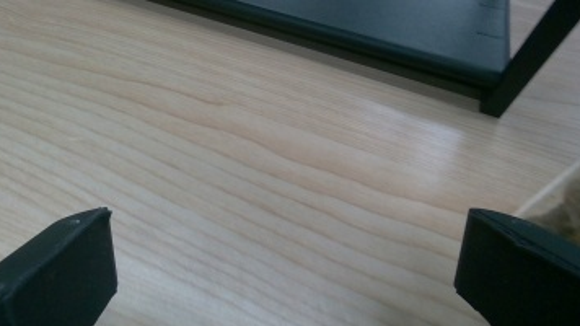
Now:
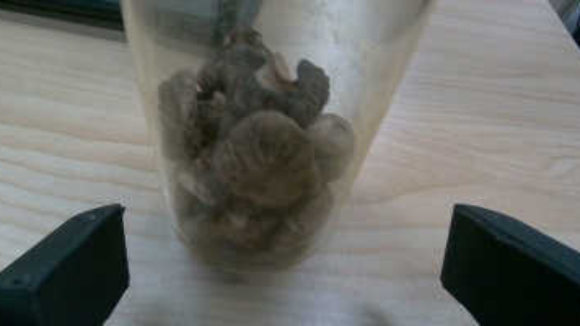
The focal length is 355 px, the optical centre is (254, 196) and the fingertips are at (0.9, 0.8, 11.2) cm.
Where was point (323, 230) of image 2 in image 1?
out of view
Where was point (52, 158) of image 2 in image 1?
[358, 211]
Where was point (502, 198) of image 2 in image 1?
out of view
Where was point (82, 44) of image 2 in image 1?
[338, 78]
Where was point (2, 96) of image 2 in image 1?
[280, 129]
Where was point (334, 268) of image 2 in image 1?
out of view
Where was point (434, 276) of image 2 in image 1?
out of view
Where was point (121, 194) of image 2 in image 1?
[444, 267]
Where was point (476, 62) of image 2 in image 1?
out of view
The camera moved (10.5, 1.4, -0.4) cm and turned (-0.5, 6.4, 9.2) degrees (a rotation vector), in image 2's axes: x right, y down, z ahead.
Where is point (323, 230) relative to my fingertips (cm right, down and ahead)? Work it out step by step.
Same point in image 1: out of view, so can't triangulate
Estimated depth ≈ 12.0 cm
Right of the camera = (x − centre x) × depth / focal length = (323 − 254) × 12.0 / 355 = 2.3 cm
Down from the camera = (y − centre y) × depth / focal length = (230 − 196) × 12.0 / 355 = 1.1 cm
From the fingertips = (right, down, depth) − fingertips = (2.3, 1.1, 12.0) − (0.9, 0.8, 11.2) = (1.4, 0.3, 0.8) cm
Between the fingers? maybe
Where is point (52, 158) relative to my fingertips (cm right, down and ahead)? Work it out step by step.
Same point in image 1: (358, 211)
Lens distortion: small
Corrected for the turn = (358, 211) rotated by (0.5, -6.4, -9.2) degrees = (317, 194)
Parallax in x = 317 − 52 = 265 px
Pixels from centre = 317 − 254 = 63 px
Depth = (focal length × move right − pixels from centre × move ahead) / parallax = (355 × 10.5 − 63 × (-0.4)) / 265 = (3727.5 − (-25.2)) / 265 = 3752.7 / 265 = 14.2 cm
Right of the camera = (x − centre x) × depth / focal length = (52 − 254) × 14.2 / 355 = -8.1 cm
Down from the camera = (y − centre y) × depth / focal length = (158 − 196) × 14.2 / 355 = -1.5 cm
From the fingertips = (right, down, depth) − fingertips = (-8.1, -1.5, 14.2) − (0.9, 0.8, 11.2) = (-9.0, -2.3, 3.0) cm
Between the fingers? no
